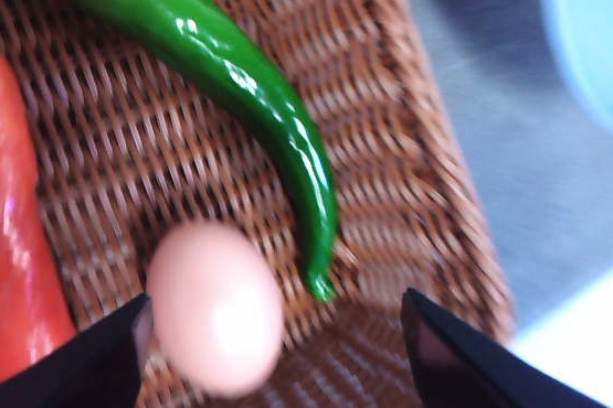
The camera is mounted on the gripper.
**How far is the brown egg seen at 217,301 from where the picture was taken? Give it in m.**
approx. 0.161 m

